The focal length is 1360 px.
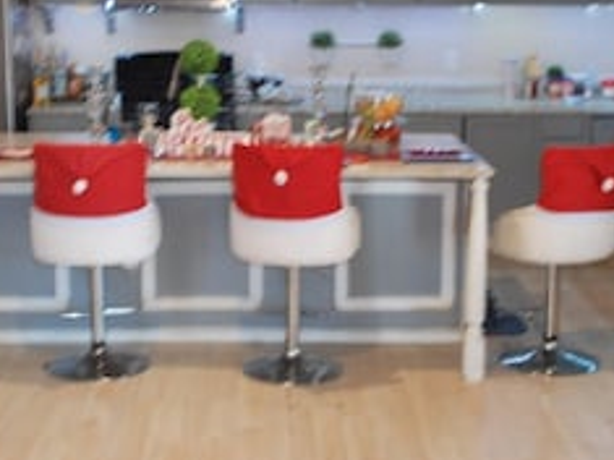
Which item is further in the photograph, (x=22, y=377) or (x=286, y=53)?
(x=286, y=53)

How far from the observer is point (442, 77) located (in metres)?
9.58

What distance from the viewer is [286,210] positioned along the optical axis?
5.86m

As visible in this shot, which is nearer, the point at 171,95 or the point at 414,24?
the point at 171,95

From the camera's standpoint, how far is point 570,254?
241 inches

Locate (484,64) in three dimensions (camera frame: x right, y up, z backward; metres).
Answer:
(1.26, 1.18, -9.60)

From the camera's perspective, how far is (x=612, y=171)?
239 inches

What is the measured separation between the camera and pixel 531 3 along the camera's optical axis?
362 inches

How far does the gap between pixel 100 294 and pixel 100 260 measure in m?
0.52

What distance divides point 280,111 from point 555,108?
1.82m

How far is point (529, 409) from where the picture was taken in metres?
6.02

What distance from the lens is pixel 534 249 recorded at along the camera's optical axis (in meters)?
6.18

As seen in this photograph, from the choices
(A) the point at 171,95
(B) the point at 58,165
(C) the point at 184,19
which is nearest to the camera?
(B) the point at 58,165

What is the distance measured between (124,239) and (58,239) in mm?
286

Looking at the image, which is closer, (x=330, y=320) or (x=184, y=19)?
(x=330, y=320)

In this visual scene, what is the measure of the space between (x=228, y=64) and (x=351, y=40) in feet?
3.04

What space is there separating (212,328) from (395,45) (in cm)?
330

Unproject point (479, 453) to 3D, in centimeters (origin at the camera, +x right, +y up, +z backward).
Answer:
(70, -91, -551)

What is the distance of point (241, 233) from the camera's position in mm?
6017

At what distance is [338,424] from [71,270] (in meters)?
1.78

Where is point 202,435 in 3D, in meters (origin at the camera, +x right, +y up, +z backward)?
(-0.44, -0.86, -5.70)

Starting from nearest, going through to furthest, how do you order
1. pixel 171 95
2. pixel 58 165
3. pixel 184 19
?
pixel 58 165 < pixel 171 95 < pixel 184 19

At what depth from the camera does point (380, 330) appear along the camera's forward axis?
272 inches
